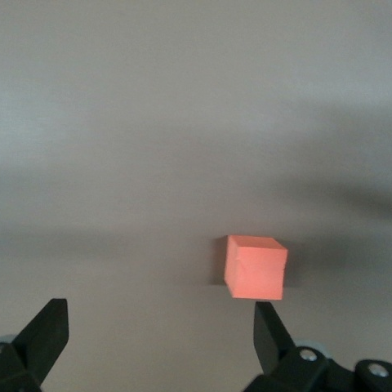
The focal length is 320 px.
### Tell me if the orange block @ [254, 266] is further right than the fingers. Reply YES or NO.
YES

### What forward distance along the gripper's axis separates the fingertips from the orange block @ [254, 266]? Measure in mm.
204

